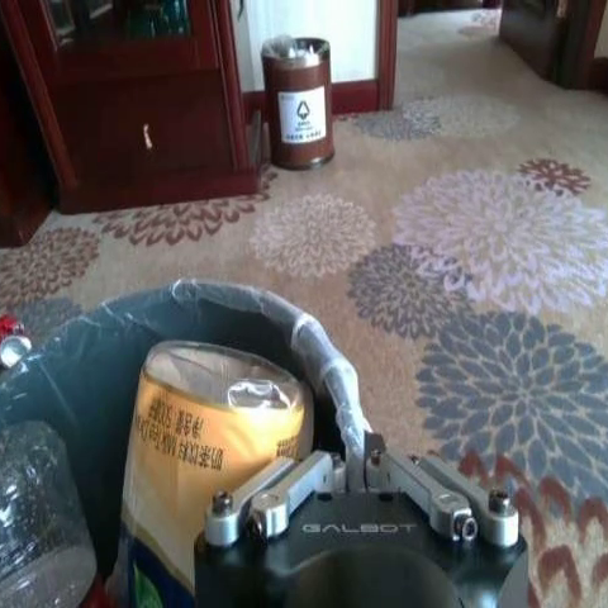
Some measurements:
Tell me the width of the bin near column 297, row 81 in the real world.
My estimate is 19.7 cm.
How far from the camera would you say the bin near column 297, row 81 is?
The camera is 122.4 cm from the bin near column 297, row 81.
